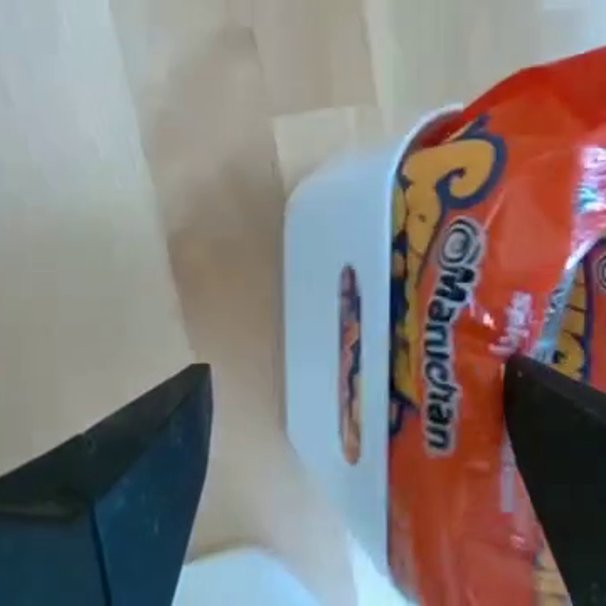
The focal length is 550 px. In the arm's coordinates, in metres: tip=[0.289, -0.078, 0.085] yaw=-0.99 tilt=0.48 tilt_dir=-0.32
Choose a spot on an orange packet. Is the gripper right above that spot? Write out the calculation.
Orange packet: pixel (512, 192)
Where the gripper would land: (229, 337)
Gap right in the image ≈ 0.024 m
Gap up in the image ≈ 0.040 m
Image right, in the arm's axes = (cos(yaw), sin(yaw)) = (cos(-0.99), sin(-0.99)) = (0.549, -0.836)
Image up, in the arm's axes = (-sin(yaw), cos(yaw)) = (0.836, 0.549)
Move = gap right × image right + gap up × image up = 0.024 × (0.549, -0.836) + 0.040 × (0.836, 0.549) = (0.047, 0.002) m
New position = tip + move = (0.289, -0.078) + (0.047, 0.002) = (0.336, -0.076) m
Length of the move = √(0.047² + 0.002²) = 0.047 m
Lined up (within 0.02 m)? 0.047 ≥ 0.02, so no
